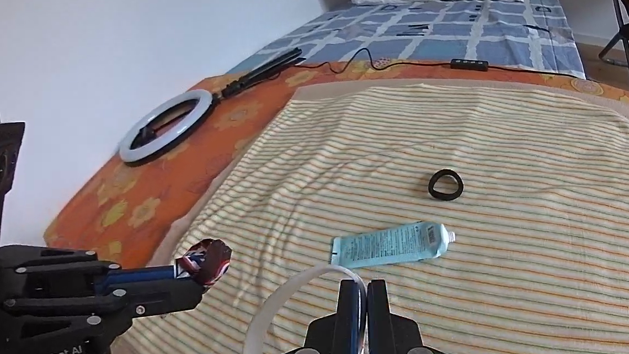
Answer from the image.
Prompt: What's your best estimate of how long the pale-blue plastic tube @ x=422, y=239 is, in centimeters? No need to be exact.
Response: Around 11 cm.

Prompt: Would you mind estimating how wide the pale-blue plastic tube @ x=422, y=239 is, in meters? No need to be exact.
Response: Around 0.03 m.

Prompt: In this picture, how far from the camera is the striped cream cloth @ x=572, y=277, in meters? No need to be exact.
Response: Around 0.23 m.

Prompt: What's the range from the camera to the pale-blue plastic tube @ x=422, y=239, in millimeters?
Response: Around 282 mm.

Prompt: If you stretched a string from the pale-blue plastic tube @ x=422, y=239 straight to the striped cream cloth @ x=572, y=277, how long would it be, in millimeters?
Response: Around 133 mm.

